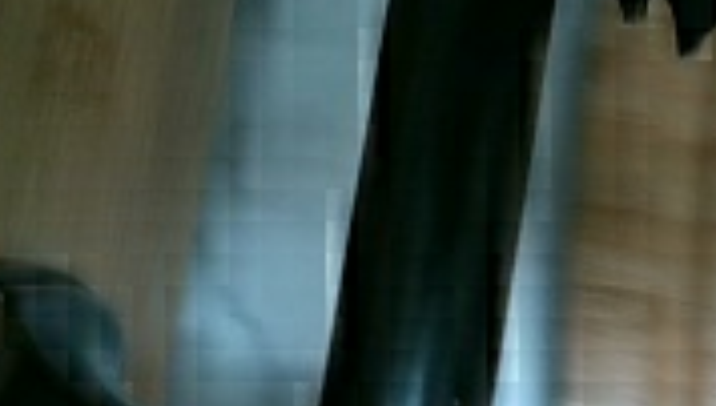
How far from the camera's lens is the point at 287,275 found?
9.54 inches

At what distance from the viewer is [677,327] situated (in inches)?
8.98

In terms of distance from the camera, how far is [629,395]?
0.747ft

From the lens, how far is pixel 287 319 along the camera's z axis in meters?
0.241

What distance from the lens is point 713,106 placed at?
0.765 feet

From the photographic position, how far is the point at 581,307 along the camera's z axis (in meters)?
0.232

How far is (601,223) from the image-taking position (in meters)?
0.234

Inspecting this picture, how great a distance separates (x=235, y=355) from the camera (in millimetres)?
241

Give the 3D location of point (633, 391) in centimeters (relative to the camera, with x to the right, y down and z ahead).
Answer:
(5.1, 3.5, 22.8)

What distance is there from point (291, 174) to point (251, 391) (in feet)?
0.142

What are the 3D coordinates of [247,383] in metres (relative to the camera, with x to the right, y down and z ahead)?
(-0.021, 0.035, 0.240)

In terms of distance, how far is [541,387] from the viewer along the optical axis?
231 mm

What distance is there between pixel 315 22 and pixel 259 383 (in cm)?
7.3

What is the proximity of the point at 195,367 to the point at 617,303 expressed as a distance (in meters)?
0.082

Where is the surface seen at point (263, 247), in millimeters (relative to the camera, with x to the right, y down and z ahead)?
(-18, 9, 244)
